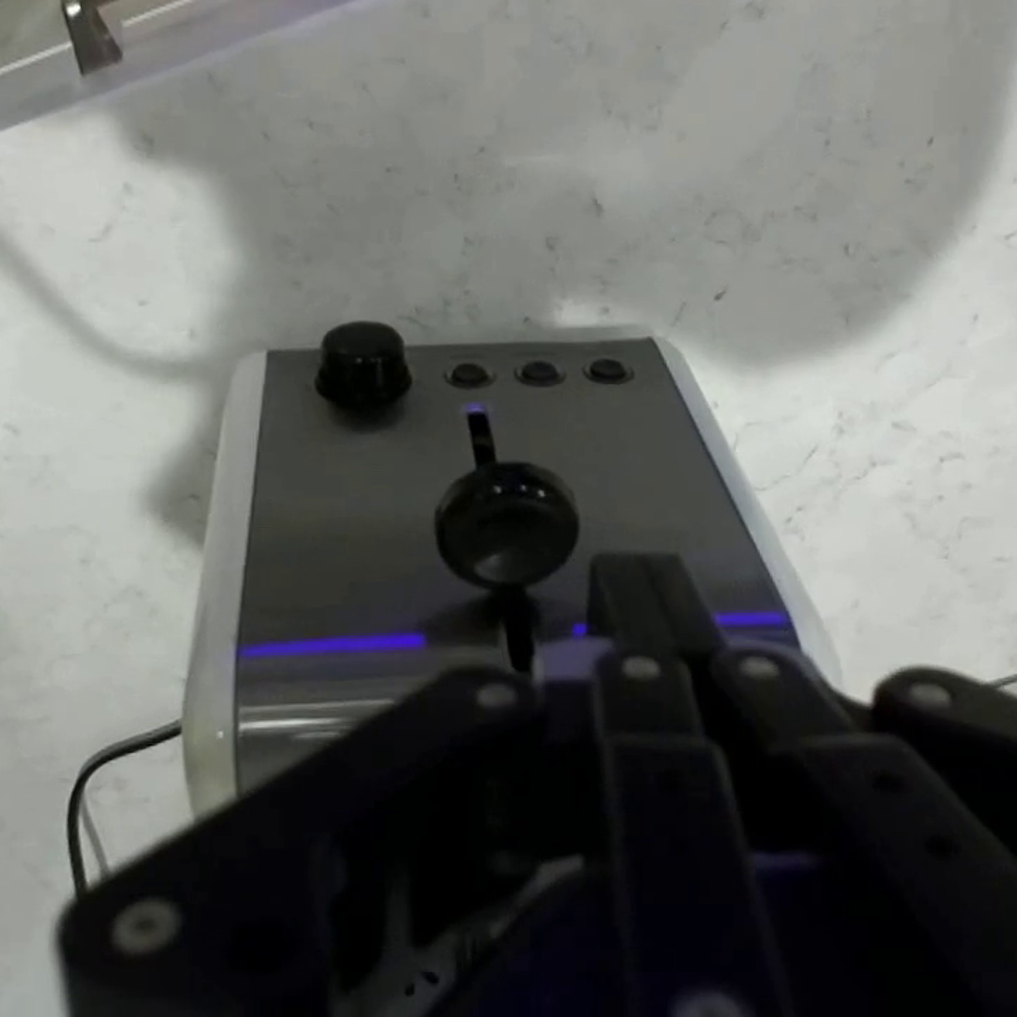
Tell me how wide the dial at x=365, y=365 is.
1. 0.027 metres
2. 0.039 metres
1. 0.027 metres
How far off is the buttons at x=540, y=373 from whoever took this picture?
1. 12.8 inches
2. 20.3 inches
1. 12.8 inches
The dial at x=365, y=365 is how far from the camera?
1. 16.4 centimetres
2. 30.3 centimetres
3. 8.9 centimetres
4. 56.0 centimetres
2. 30.3 centimetres
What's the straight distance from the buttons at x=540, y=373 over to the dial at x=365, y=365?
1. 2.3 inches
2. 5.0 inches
1. 2.3 inches
